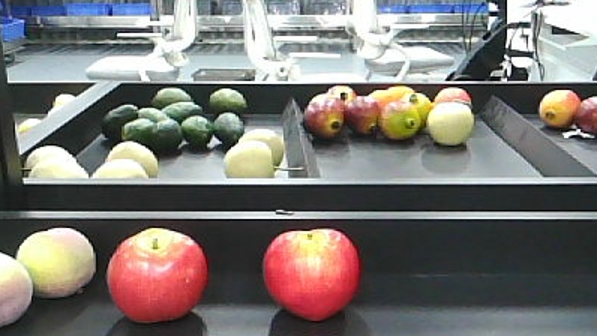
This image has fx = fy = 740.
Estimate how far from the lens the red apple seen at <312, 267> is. 72.1 cm
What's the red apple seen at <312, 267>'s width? 9.5 cm
